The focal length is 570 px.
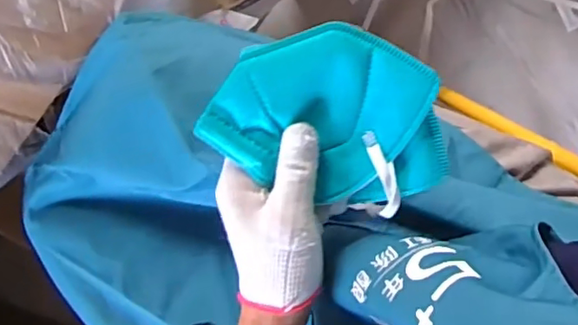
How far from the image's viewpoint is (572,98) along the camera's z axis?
999 mm

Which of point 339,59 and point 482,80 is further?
point 482,80

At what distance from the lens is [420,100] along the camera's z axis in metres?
0.328

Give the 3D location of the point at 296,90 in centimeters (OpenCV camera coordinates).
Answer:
(0.5, -4.3, 33.6)

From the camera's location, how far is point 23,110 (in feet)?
2.073

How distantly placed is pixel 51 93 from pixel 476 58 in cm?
70.0

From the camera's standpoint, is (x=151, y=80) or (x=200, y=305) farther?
(x=200, y=305)

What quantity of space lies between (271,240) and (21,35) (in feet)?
1.237

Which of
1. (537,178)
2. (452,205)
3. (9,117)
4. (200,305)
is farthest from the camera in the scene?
(9,117)

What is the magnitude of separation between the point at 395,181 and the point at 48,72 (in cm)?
42.7

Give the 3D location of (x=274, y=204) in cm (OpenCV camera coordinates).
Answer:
(-0.8, 2.5, 34.1)

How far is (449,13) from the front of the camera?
0.965 metres

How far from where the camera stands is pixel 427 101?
12.90 inches

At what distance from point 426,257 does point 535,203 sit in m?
0.158

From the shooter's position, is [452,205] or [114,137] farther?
[114,137]

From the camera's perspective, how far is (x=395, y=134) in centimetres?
33.9

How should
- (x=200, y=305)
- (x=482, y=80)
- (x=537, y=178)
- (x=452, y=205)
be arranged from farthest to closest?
(x=482, y=80), (x=200, y=305), (x=537, y=178), (x=452, y=205)

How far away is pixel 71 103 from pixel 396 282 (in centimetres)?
37.7

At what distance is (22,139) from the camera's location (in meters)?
0.649

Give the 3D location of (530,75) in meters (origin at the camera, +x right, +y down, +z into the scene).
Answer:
(0.438, -0.157, 0.998)

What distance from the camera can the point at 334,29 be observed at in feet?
1.078

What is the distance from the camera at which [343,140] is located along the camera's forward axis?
0.345 m

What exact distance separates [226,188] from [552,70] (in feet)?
2.743
